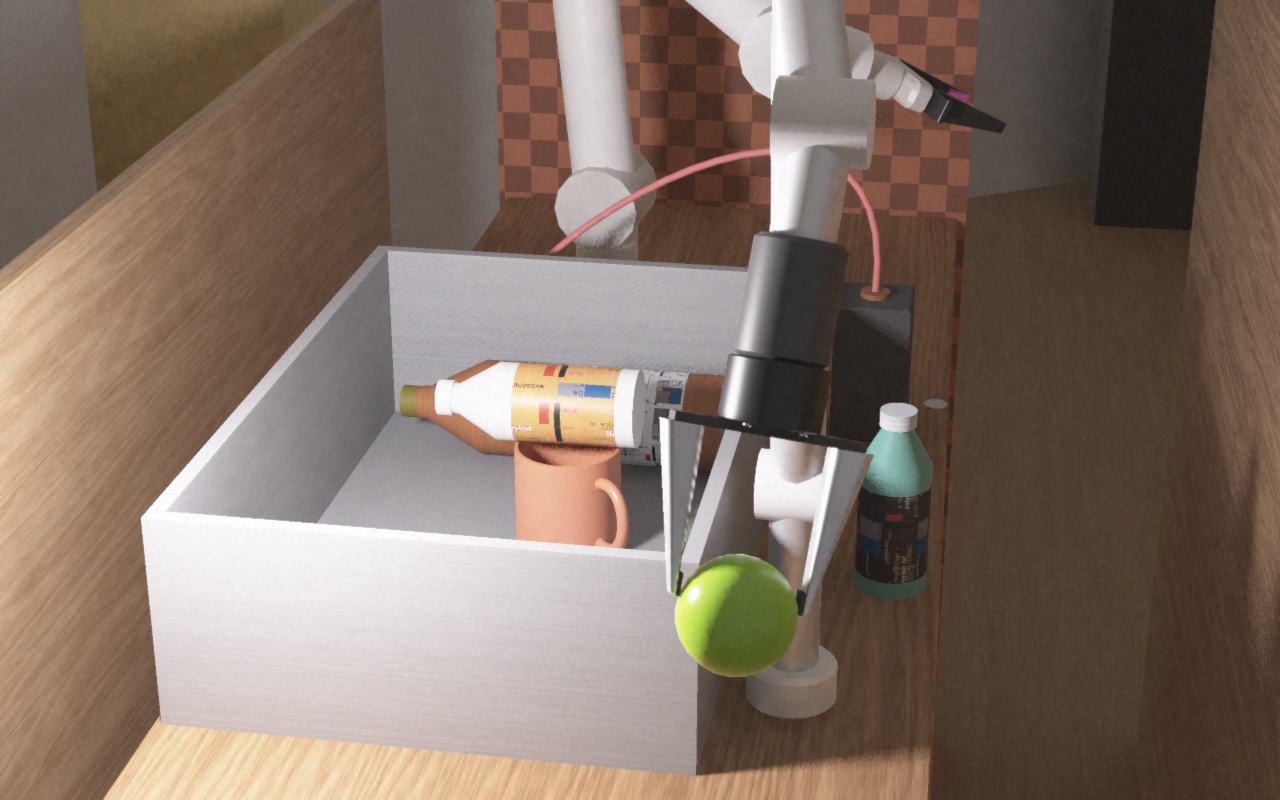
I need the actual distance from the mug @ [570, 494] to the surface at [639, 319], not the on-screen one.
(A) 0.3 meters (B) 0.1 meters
A

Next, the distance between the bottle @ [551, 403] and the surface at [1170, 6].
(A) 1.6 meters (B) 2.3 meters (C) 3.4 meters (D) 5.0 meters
C

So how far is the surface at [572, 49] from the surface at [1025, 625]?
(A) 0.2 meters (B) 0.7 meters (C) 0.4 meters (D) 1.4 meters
D

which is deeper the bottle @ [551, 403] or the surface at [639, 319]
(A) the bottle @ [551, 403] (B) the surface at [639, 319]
B

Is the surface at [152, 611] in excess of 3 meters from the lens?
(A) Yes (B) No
B

